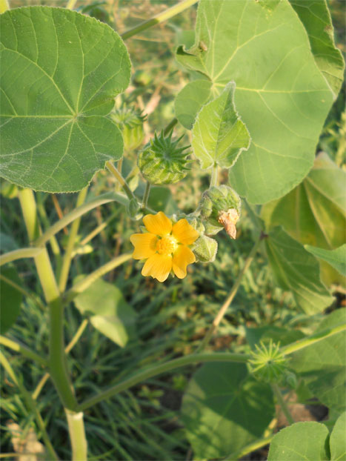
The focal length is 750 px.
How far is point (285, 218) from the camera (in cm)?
45.5
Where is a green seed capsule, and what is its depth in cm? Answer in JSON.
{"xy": [163, 161], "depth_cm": 28.6}
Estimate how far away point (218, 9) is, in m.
0.337
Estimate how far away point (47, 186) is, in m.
0.279
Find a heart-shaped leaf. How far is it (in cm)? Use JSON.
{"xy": [219, 132], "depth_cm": 28.4}
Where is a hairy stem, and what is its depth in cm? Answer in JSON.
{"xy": [160, 370], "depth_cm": 34.5}
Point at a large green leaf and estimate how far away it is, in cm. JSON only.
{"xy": [296, 271], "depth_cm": 38.6}
